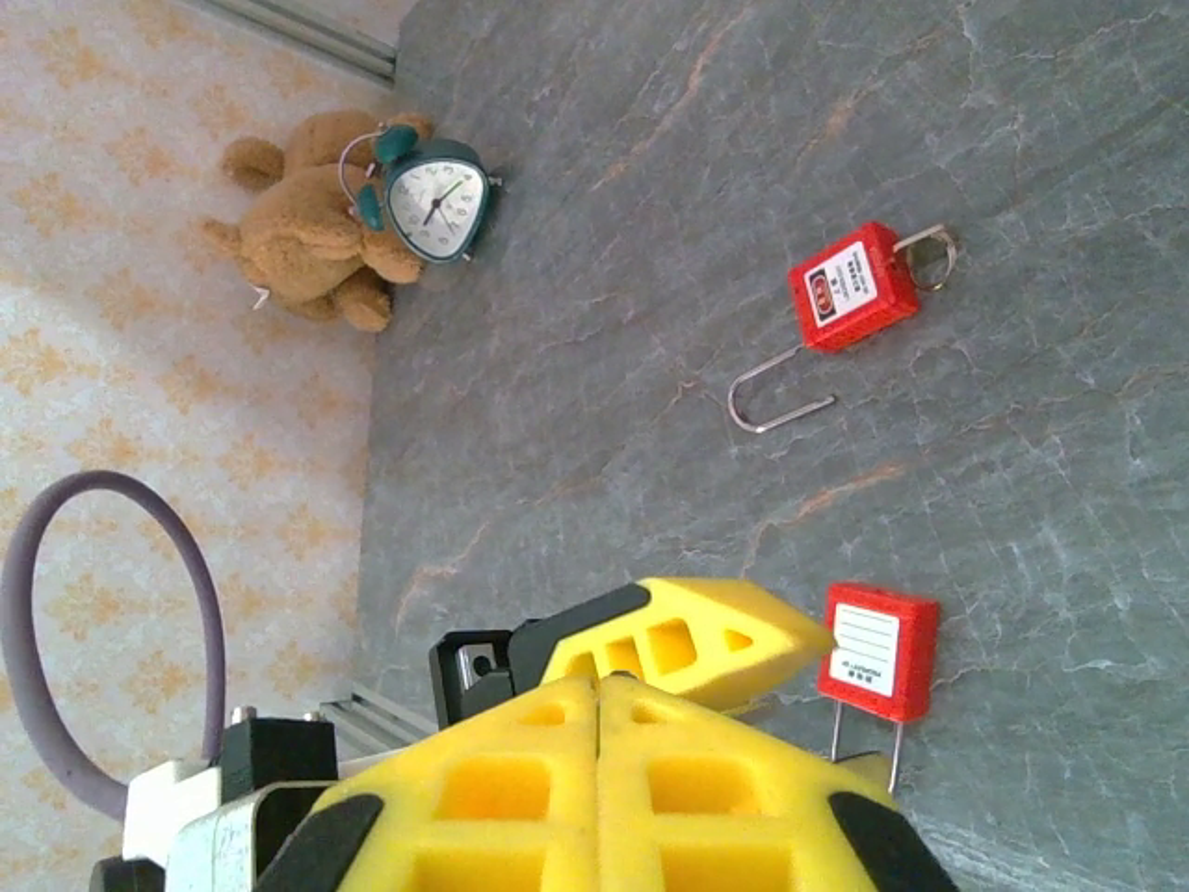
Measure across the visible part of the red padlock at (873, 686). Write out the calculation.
Real span ~ 4.2 cm
Endpoints: (817, 681), (930, 693)
Apparent span = sqrt((930 - 817)**2 + (693 - 681)**2) = 114 px
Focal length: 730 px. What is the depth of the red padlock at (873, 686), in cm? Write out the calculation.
Distance = focal length * real span / apparent span = 730 * 4.2 / 114 = 26.9 cm
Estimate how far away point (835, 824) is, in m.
0.059
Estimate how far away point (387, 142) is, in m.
0.536
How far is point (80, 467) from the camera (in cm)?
64.4
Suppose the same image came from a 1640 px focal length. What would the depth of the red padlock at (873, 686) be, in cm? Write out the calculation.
Distance = focal length * real span / apparent span = 1640 * 4.2 / 114 = 60.4 cm
